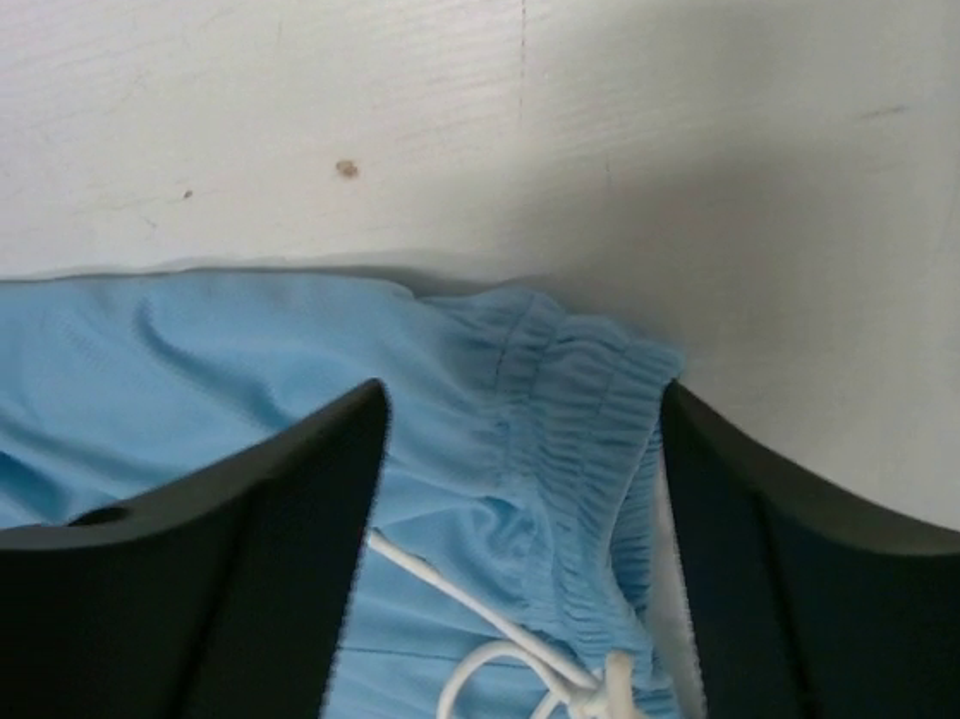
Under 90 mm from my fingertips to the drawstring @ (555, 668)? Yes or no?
No

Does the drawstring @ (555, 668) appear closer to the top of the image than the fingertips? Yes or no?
No

